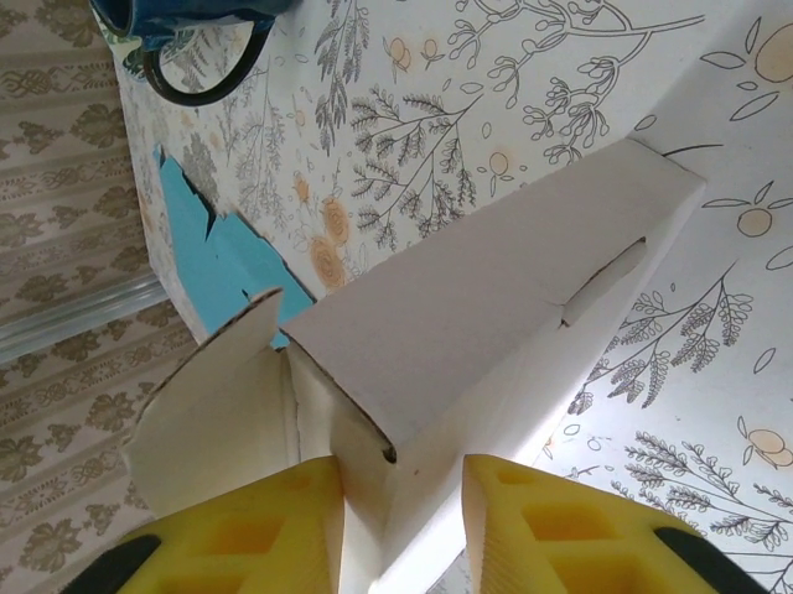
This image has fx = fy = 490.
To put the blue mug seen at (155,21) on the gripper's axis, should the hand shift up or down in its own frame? up
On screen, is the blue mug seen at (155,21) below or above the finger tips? above
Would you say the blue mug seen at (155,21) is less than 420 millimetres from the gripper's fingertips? yep
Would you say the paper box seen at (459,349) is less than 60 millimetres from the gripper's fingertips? yep
